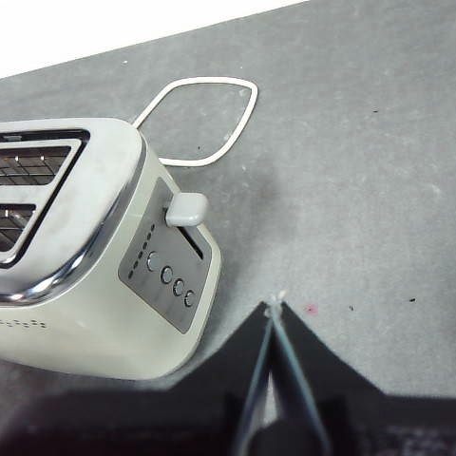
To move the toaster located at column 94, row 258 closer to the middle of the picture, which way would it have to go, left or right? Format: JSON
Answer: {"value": "right"}
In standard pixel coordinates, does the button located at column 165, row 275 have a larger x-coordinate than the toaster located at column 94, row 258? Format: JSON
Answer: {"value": "yes"}
